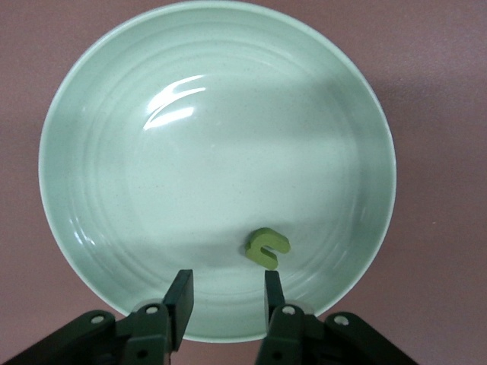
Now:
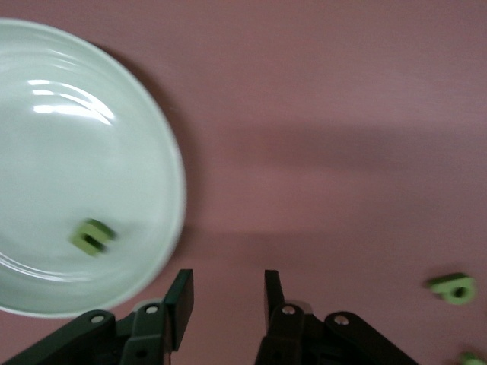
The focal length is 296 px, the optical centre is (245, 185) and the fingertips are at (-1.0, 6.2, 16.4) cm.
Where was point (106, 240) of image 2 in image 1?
[283, 250]
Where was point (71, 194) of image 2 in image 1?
[238, 202]
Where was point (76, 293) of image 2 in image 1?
[253, 311]
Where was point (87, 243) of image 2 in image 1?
[262, 255]
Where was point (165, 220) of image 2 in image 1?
[358, 221]
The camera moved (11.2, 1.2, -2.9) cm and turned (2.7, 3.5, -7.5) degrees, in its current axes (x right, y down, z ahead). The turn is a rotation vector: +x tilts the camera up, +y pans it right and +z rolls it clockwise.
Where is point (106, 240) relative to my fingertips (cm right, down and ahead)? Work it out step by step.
Same point in image 1: (283, 250)
Lens distortion: small
Without the rotation = (283, 250) rotated by (-2.7, -3.5, 7.5) degrees = (255, 268)
Disparity in x = 255 − 106 = 149 px
Pixels from centre = 255 − 245 = 10 px
Depth = (focal length × move right − pixels from centre × move ahead) / disparity = (296 × 11.2 − 10 × (-2.9)) / 149 = (3315.2 − (-29)) / 149 = 3344.2 / 149 = 22.4 cm
Right of the camera = (x − centre x) × depth / focal length = (106 − 245) × 22.4 / 296 = -10.5 cm
Down from the camera = (y − centre y) × depth / focal length = (240 − 185) × 22.4 / 296 = 4.2 cm
Offset = (right, down, depth) − fingertips = (-10.5, 4.2, 22.4) − (-1.0, 6.2, 16.4) = (-9.5, -2.0, 6.0) cm
Is that point where the fingertips would close? no
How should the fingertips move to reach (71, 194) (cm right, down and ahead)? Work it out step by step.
Same point in image 1: (238, 202)
Lens distortion: small
Without the rotation = (238, 202) rotated by (-2.7, -3.5, 7.5) degrees = (217, 214)
Disparity in x = 217 − 71 = 146 px
Pixels from centre = 217 − 245 = -28 px
Depth = (focal length × move right − pixels from centre × move ahead) / disparity = (296 × 11.2 − (-28) × (-2.9)) / 146 = (3315.2 − 81.2) / 146 = 3234 / 146 = 22.2 cm
Right of the camera ≈ -13.3 cm
Down from the camera ≈ 0.6 cm
Offset = (right, down, depth) − fingertips = (-13.3, 0.6, 22.2) − (-1.0, 6.2, 16.4) = (-12.3, -5.6, 5.8) cm
Is that point where the fingertips would close? no
